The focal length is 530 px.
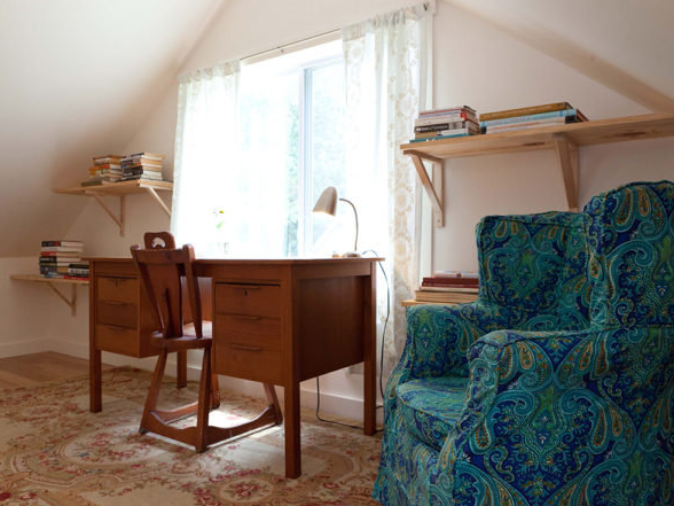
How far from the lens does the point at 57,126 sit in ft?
11.2

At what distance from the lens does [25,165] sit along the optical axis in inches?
138

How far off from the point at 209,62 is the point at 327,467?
2514 mm

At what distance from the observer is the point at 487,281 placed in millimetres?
1679

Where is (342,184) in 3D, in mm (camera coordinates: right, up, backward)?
(28, 371, -2863)

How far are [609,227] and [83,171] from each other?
3.69m

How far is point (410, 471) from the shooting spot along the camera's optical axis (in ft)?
4.52

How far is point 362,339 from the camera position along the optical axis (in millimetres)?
2393

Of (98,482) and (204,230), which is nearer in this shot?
(98,482)

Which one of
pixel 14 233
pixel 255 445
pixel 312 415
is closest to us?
pixel 255 445

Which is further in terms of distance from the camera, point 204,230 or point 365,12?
point 204,230

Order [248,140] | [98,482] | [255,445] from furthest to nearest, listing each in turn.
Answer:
[248,140], [255,445], [98,482]

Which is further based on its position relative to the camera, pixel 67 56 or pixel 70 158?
pixel 70 158

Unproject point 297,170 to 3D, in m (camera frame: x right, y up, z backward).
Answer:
(-0.22, 0.47, -3.03)

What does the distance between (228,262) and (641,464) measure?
1.50 metres

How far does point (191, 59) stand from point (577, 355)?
3.11 metres

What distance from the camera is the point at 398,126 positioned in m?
2.43

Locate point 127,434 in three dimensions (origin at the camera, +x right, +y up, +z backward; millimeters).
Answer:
(-930, -805, -2366)

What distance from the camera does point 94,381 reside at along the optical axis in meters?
2.69

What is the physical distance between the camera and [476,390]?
1117mm

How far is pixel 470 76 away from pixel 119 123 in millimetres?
2482

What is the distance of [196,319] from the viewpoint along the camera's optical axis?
86.6 inches

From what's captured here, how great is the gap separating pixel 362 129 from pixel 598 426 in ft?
5.84
